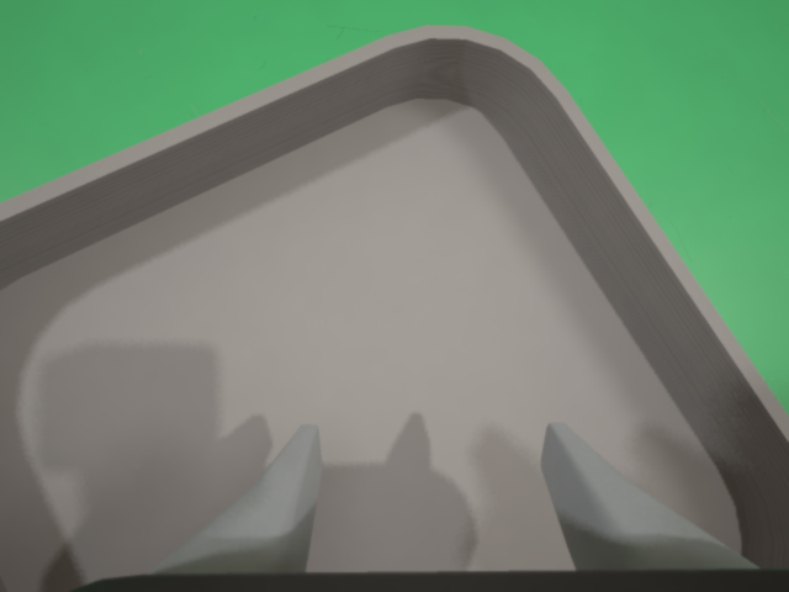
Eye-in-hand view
hand move to the point at [260, 246] - 72 mm to the left / 20 mm up / 106 mm forward
hand move to the point at [292, 157] - 59 mm to the left / 56 mm up / 134 mm forward
the tray located at [369, 315] left/right of gripper - Left
forward gap from the fingertips along the tool axis to the tray located at [369, 315] - 91 mm
claw tip to the point at [195, 426] distance - 118 mm
